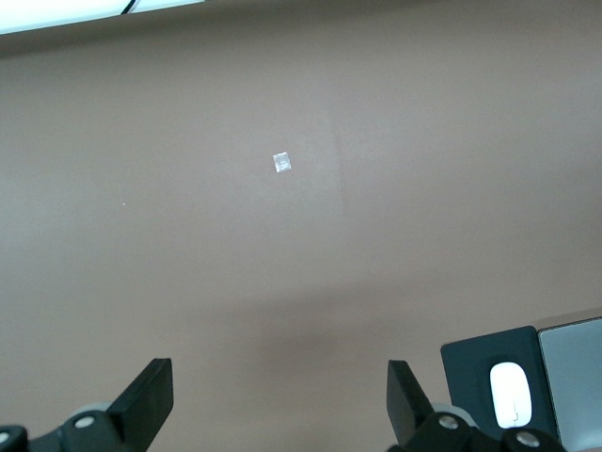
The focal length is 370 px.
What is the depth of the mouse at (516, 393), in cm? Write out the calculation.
Actual span ≈ 6.3 cm
Opposite edges: (492, 397), (530, 392)
Span in the image = sqrt((530 - 492)^2 + (397 - 392)^2) = 38 px
Distance = focal length * actual span / span in the image = 370 * 6.3 / 38 = 61.3 cm
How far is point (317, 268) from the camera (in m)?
0.615
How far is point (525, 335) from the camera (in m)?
0.606
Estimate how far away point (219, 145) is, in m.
0.610
